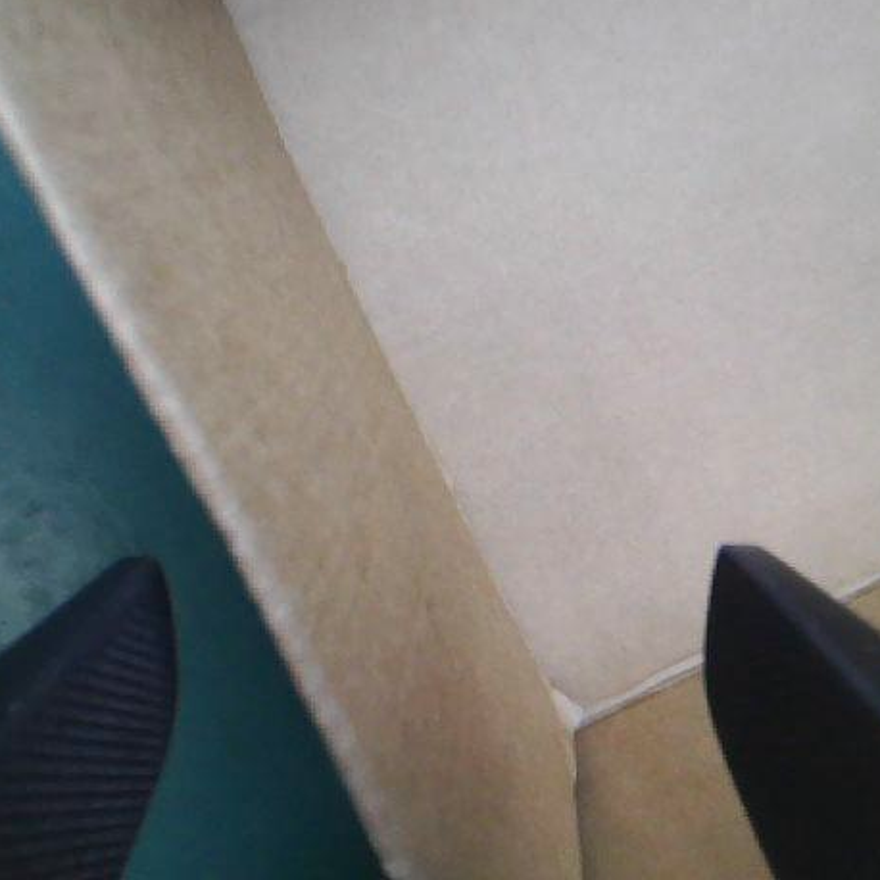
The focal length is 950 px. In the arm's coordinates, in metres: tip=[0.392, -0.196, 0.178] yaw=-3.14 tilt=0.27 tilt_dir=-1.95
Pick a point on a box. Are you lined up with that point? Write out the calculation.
Box: pixel (602, 269)
Going straight down, the gripper lands at: (399, 469)
Error right in the image ≈ 0.045 m
Error up in the image ≈ 0.043 m
Image right, in the arm's axes = (cos(yaw), sin(yaw)) = (cos(-3.14), sin(-3.14)) = (-1.000, -0.002)
Image up, in the arm's axes = (-sin(yaw), cos(yaw)) = (0.002, -1.000)
Move = error right * image right + error up * image up = 0.045 * (-1.000, -0.002) + 0.043 * (0.002, -1.000) = (-0.045, -0.043) m
New position = tip + move = (0.392, -0.196) + (-0.045, -0.043) = (0.347, -0.239) m
Distance to move = sqrt((-0.045)^2 + (-0.043)^2) = 0.062 m
Lined up (within 0.02 m)? 0.062 >= 0.02, so no
